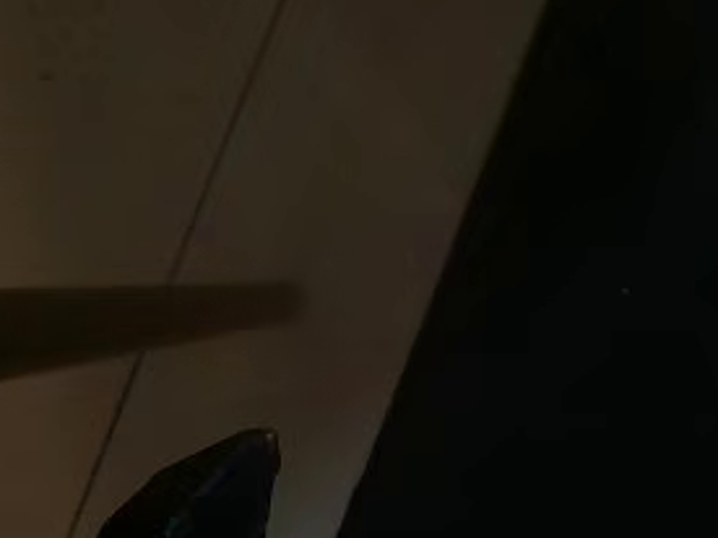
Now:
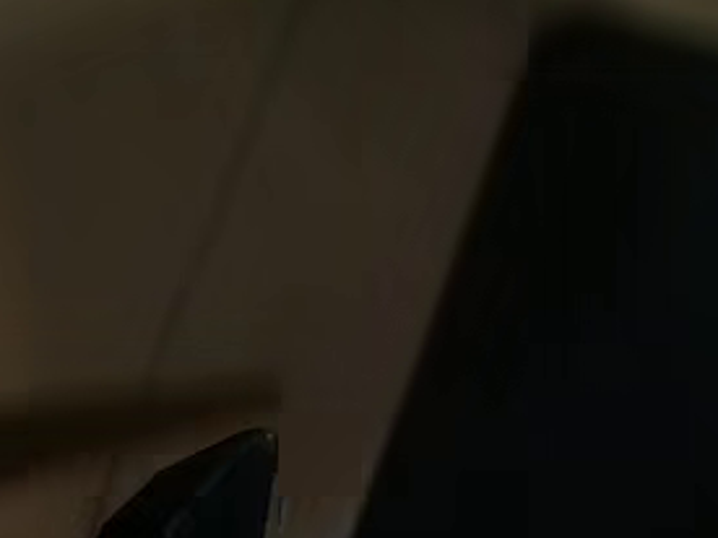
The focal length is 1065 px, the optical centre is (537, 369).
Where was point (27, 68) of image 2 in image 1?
out of view
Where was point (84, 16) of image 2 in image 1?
out of view
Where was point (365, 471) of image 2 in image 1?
[388, 382]
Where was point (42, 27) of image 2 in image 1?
out of view
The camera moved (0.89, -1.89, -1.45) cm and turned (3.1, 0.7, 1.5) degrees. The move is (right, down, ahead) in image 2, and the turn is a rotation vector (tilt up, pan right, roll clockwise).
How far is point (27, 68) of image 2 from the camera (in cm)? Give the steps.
Match in image 1: out of view, so can't triangulate
Depth by eye ≈ 80.9 cm
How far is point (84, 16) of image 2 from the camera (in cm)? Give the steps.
Match in image 1: out of view, so can't triangulate
Depth by eye ≈ 80.6 cm
